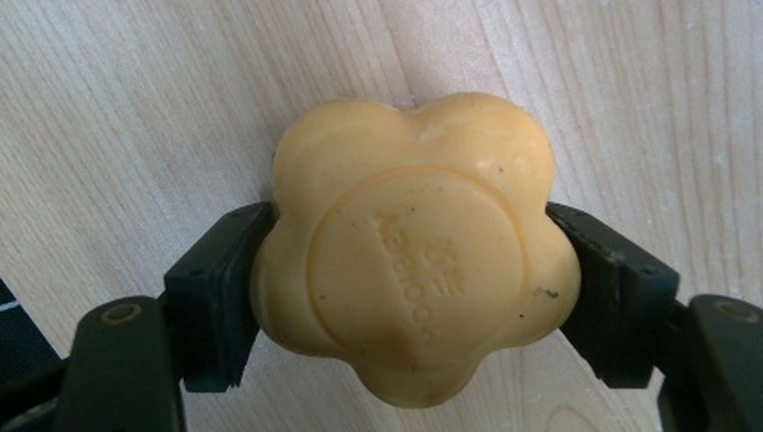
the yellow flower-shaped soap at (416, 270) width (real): 0.052 m.
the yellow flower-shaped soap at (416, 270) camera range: 0.056 m.
